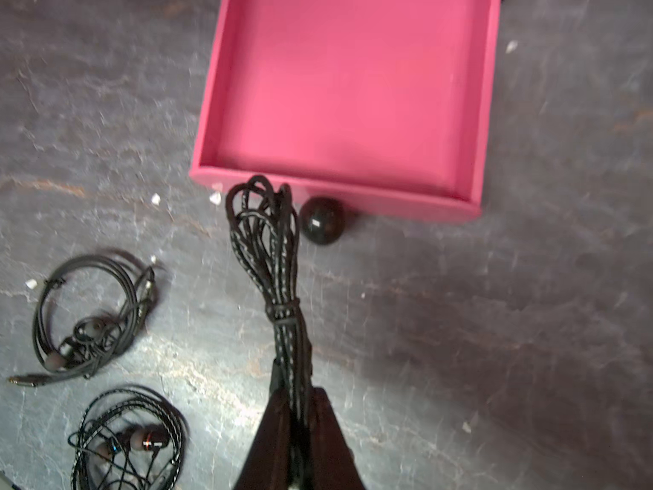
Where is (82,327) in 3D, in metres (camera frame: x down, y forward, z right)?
(0.055, 0.184, -0.173)

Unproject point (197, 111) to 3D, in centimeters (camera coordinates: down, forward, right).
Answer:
(-10.1, 22.1, -10.5)

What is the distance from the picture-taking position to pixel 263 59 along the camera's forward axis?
0.694 feet

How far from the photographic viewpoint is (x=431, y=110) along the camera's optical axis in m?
0.206

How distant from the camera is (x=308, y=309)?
0.199 meters

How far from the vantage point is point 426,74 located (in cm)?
20.9

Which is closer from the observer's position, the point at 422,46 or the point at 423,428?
the point at 423,428

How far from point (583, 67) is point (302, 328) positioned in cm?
27.2

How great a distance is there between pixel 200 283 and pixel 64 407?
0.423 ft

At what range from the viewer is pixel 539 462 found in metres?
0.187

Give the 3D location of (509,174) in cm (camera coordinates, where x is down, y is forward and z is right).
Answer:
(-4.5, 21.3, 12.3)

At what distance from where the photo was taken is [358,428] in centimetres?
18.8

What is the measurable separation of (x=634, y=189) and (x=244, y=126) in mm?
264

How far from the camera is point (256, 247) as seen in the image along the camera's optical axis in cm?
8.7

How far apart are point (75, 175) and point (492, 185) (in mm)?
319

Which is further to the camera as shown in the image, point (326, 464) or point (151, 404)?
point (151, 404)

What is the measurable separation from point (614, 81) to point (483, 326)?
0.184 metres

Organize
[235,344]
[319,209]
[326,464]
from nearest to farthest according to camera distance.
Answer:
[326,464], [319,209], [235,344]

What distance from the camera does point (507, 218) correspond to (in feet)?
0.684

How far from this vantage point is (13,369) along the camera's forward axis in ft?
0.625

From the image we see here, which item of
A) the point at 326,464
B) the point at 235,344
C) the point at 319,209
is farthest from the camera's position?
the point at 235,344

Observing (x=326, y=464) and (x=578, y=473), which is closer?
(x=326, y=464)

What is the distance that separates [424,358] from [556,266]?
101 millimetres
